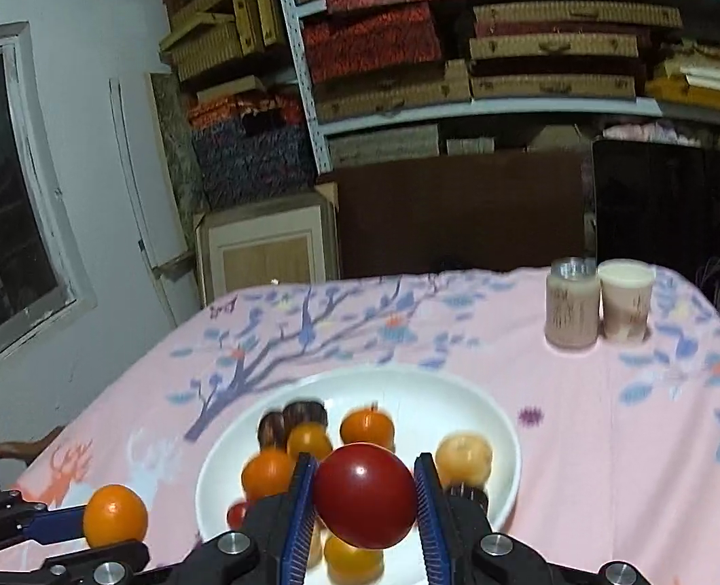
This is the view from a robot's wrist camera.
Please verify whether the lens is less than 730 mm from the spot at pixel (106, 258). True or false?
false
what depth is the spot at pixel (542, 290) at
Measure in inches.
22.9 in
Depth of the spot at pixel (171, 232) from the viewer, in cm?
162.7 cm
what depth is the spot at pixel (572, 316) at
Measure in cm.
42.0 cm
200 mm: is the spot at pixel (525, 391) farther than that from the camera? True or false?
true
